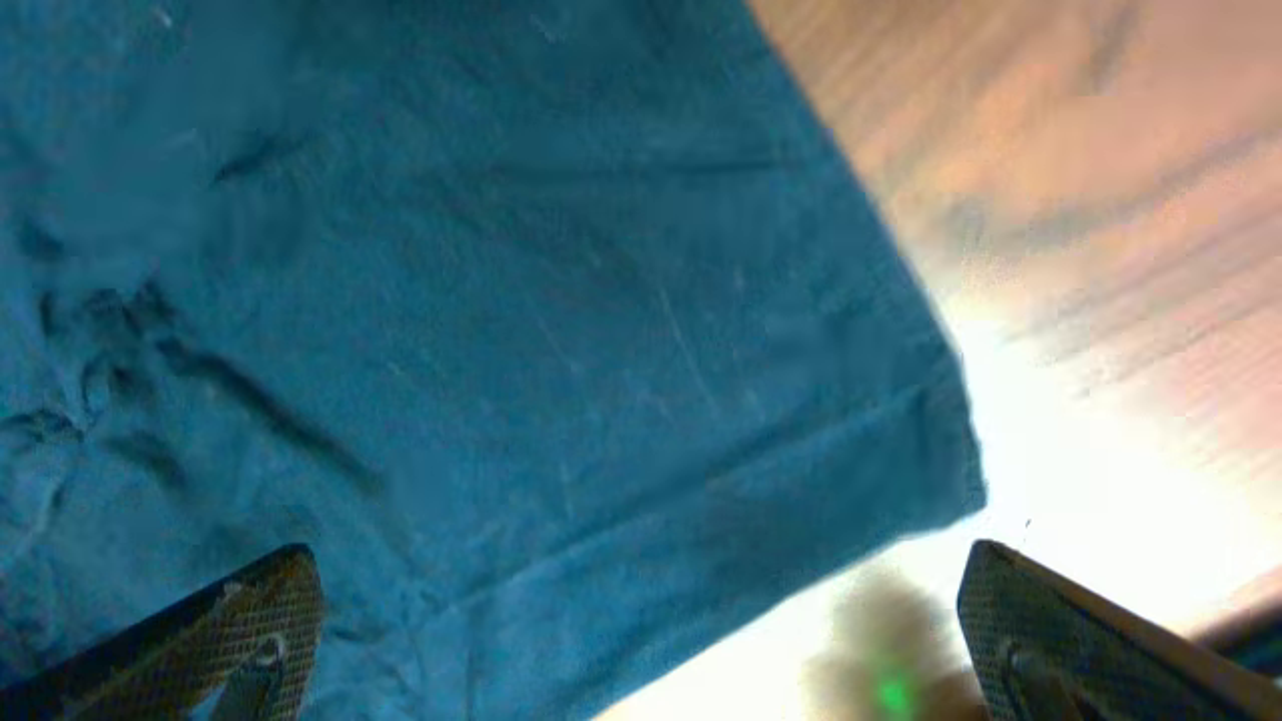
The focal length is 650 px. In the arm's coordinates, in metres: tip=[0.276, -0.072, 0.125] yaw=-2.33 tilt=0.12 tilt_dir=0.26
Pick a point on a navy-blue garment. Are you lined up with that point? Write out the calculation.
Navy-blue garment: pixel (465, 317)
Spot straight below the gripper: (678, 314)
Error right in the picture ≈ -0.076 m
Error up in the picture ≈ -0.004 m
Picture right, in the arm's axes = (cos(yaw), sin(yaw)) = (cos(-2.33), sin(-2.33)) = (-0.688, -0.725)
Picture up, in the arm's axes = (-sin(yaw), cos(yaw)) = (0.725, -0.688)
Move = error right * picture right + error up * picture up = -0.076 * (-0.688, -0.725) + (-0.004) * (0.725, -0.688) = (0.049, 0.058) m
Goal = tip + move = (0.276, -0.072) + (0.049, 0.058) = (0.325, -0.014) m
Length of the move = sqrt(0.049^2 + 0.058^2) = 0.076 m
Lined up (within 0.02 m)? 0.076 >= 0.02, so no
